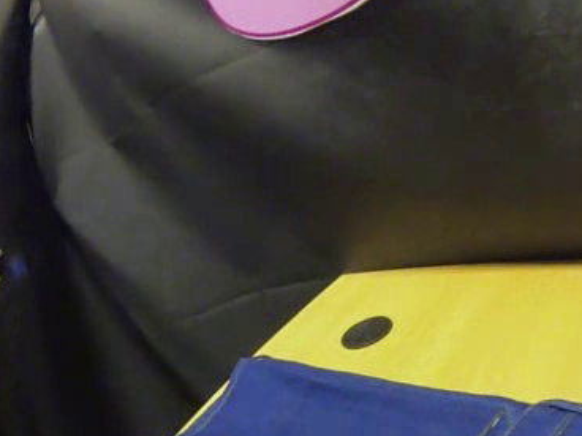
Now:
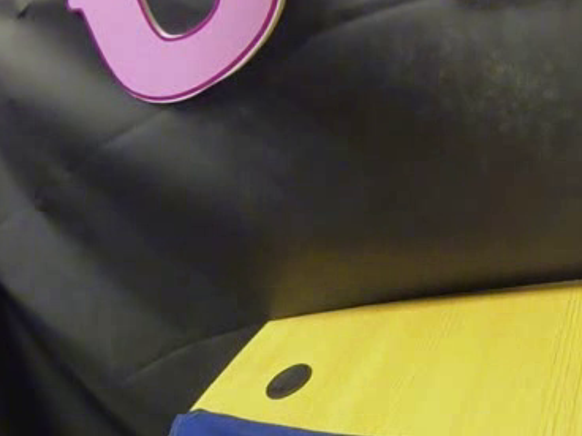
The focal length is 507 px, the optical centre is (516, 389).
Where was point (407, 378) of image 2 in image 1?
[503, 339]
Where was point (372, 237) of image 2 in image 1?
[476, 193]
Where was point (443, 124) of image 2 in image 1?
[570, 82]
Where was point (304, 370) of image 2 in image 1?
[384, 323]
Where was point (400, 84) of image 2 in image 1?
[530, 38]
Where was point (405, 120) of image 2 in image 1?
[530, 75]
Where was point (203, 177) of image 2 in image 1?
[298, 117]
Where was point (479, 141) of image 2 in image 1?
out of view
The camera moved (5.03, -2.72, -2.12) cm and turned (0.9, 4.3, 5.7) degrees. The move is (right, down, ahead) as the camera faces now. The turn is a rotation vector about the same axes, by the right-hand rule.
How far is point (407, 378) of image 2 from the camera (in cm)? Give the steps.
In image 1: (503, 339)
Lens distortion: too large to triangulate
Depth by eye ≈ 44.7 cm
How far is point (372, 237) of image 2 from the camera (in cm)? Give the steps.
In image 1: (476, 193)
Lens distortion: too large to triangulate
Depth by eye ≈ 47.0 cm
